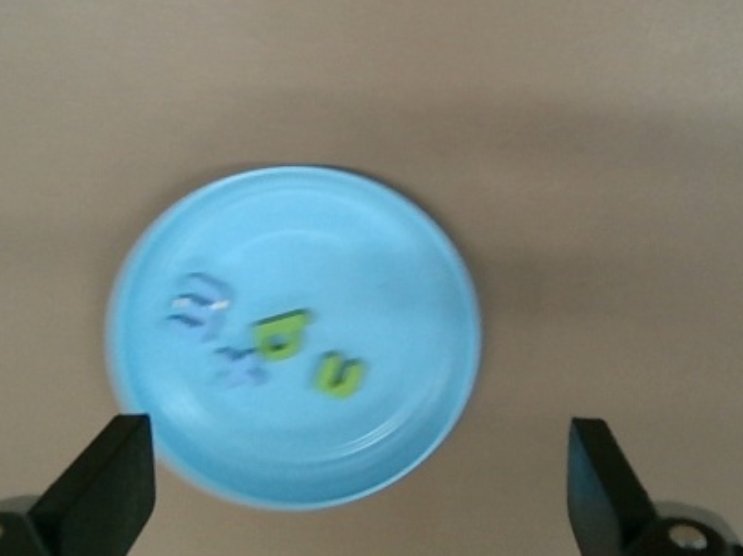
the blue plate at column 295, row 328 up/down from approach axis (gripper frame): 3.6 centimeters down
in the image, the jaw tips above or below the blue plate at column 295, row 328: below
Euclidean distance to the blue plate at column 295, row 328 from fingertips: 24.1 centimeters
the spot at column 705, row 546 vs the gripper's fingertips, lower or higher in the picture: lower
